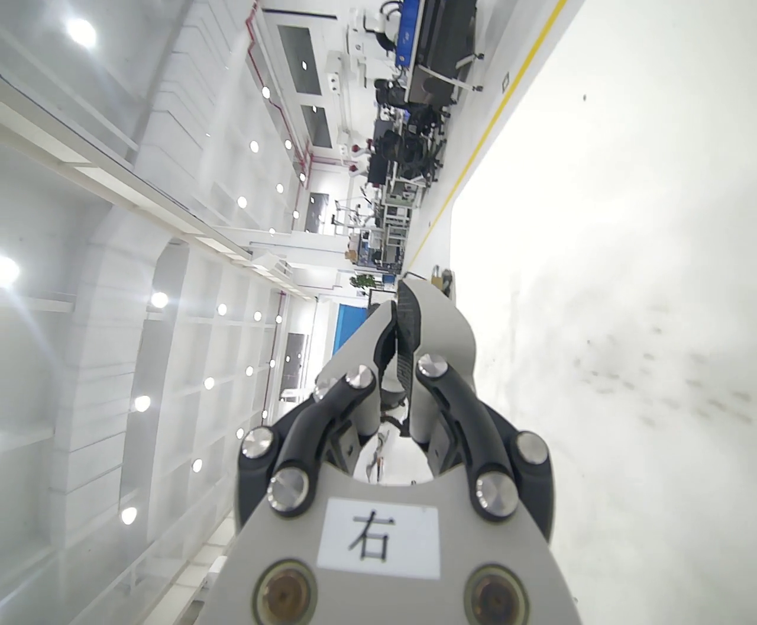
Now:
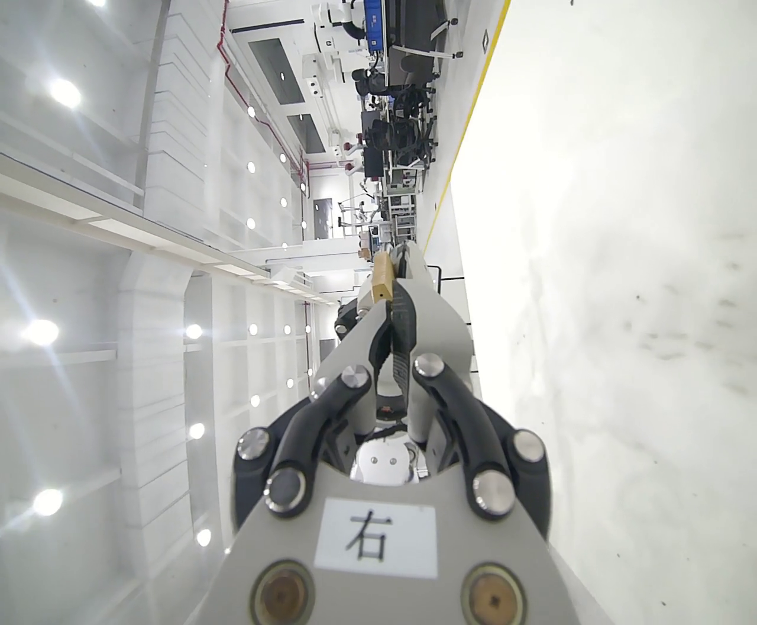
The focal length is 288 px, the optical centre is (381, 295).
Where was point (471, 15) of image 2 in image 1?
[496, 55]
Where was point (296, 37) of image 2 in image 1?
[326, 32]
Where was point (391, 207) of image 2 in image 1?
[386, 216]
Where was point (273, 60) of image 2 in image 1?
[298, 47]
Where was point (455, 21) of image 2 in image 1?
[481, 56]
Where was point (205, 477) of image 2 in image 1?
[142, 453]
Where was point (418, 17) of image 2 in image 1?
[448, 44]
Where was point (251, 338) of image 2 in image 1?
[218, 318]
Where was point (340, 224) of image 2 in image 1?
[333, 221]
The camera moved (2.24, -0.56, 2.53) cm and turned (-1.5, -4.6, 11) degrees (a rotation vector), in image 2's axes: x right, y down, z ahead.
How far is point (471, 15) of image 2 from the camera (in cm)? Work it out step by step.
In image 1: (496, 55)
Lens distortion: too large to triangulate
Estimated depth ≈ 211.5 cm
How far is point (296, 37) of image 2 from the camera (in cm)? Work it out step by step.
In image 1: (326, 32)
Lens distortion: too large to triangulate
Estimated depth ≈ 392.1 cm
